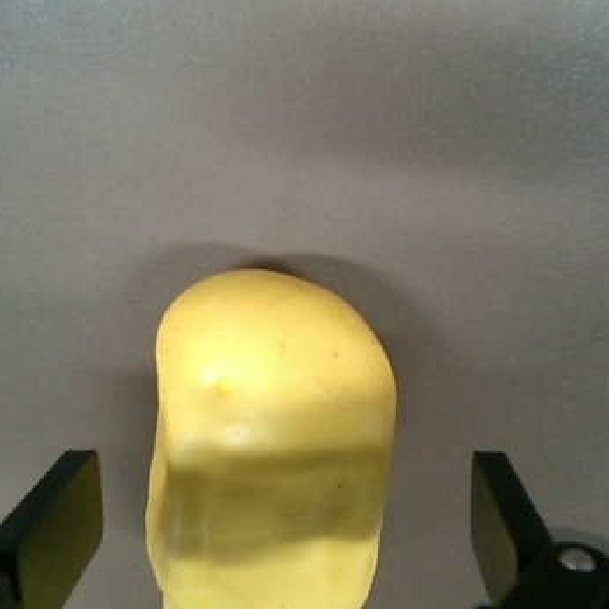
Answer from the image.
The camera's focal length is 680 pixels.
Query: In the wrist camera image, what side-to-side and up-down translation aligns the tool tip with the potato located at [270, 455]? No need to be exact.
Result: Left 0 cm, up 2 cm
